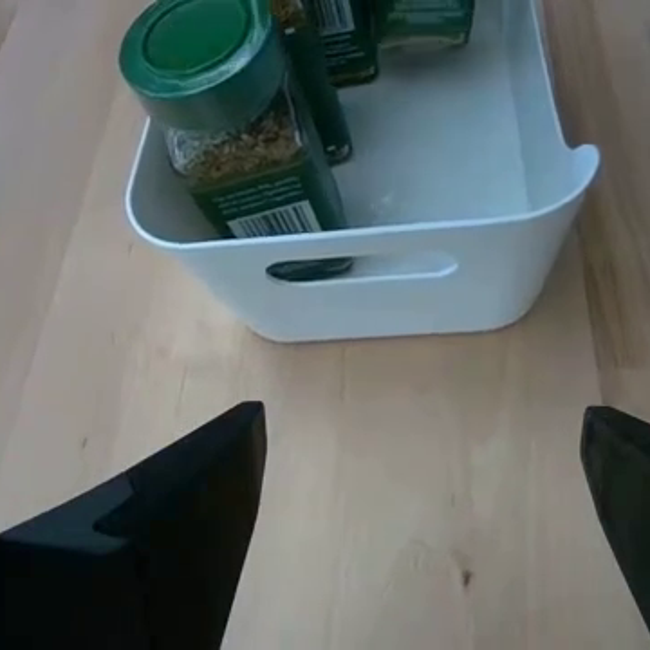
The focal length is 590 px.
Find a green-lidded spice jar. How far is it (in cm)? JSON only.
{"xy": [204, 65], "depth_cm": 15.0}
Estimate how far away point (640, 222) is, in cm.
23.9
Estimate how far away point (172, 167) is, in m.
0.171
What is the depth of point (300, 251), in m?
0.165
